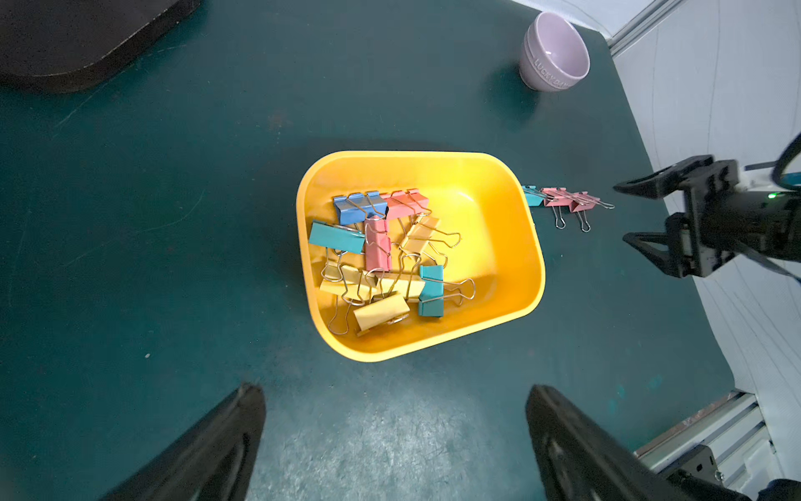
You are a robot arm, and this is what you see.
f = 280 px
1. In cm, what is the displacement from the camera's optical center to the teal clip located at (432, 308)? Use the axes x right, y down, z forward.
3.7, 6.4, 29.1
